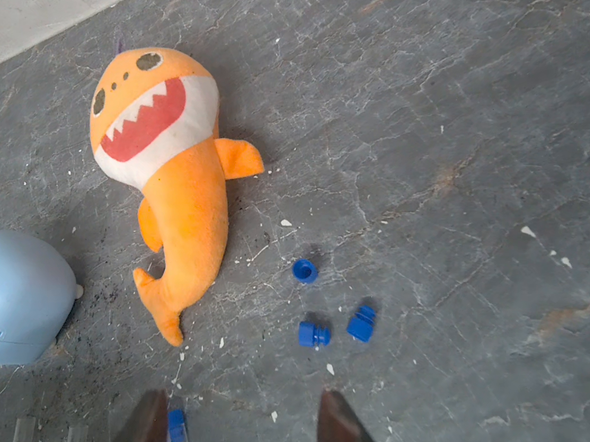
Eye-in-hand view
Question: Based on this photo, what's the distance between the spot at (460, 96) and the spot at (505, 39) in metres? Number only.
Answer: 0.053

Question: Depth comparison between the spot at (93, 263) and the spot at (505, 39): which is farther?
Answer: spot at (93, 263)

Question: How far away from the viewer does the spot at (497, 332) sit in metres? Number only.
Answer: 0.256

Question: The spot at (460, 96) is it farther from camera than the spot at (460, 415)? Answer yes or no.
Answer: yes

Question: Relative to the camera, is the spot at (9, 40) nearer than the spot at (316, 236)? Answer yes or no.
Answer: no

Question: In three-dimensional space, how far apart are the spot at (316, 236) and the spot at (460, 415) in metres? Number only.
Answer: 0.137

